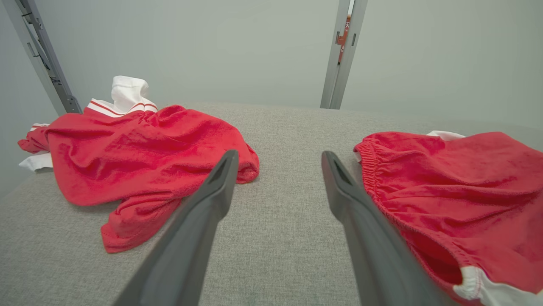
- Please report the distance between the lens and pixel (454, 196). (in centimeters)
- Roughly 21.1 cm.
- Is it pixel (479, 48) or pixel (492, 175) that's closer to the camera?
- Pixel (492, 175) is closer to the camera.
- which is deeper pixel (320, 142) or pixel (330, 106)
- Pixel (330, 106).
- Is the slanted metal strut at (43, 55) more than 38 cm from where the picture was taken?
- Yes.
